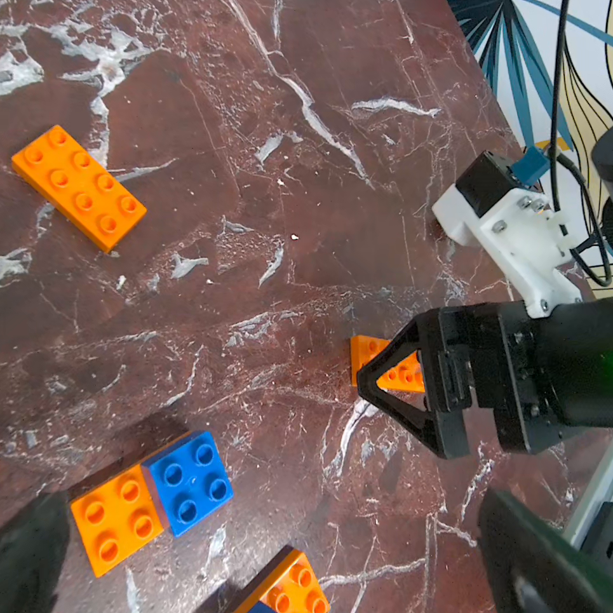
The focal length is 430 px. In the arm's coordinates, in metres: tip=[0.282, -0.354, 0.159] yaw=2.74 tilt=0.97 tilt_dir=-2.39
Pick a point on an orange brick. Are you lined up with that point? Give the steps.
Orange brick: pixel (54, 164)
Where the gripper would land if lowered straight down: (126, 480)
Gap right in the image ≈ -0.057 m
Gap up in the image ≈ 0.143 m
Image right, in the arm's axes = (cos(yaw), sin(yaw)) = (cos(2.74), sin(2.74)) = (-0.920, 0.391)
Image up, in the arm's axes = (-sin(yaw), cos(yaw)) = (-0.391, -0.920)
Move = gap right · image right + gap up · image up = -0.057 · (-0.920, 0.391) + 0.143 · (-0.391, -0.920) = (-0.003, -0.154) m
Target = tip + move = (0.282, -0.354) + (-0.003, -0.154) = (0.279, -0.508) m
Distance to move = √((-0.003)² + (-0.154)²) = 0.154 m
Lined up (within 0.02 m)? 0.154 ≥ 0.02, so no
